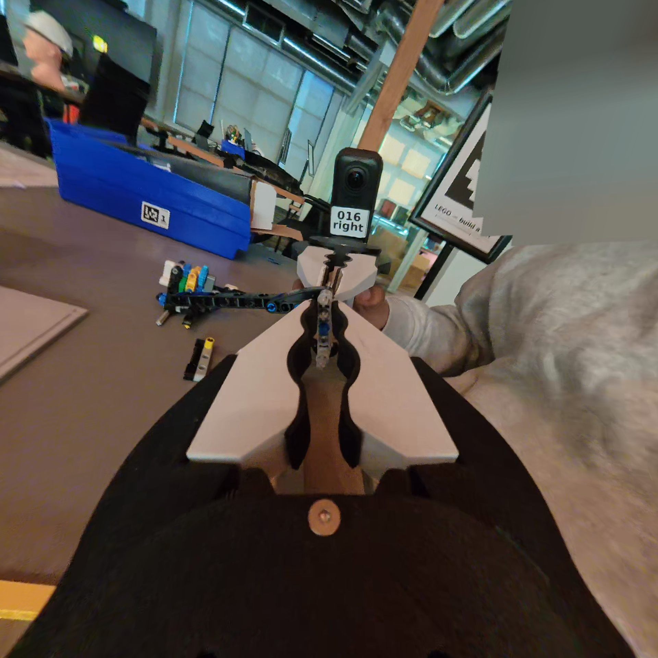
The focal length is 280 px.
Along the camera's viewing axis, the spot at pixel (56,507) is 131 mm out.
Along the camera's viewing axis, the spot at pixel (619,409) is 163 mm out.
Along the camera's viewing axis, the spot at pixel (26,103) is 1796 mm out.
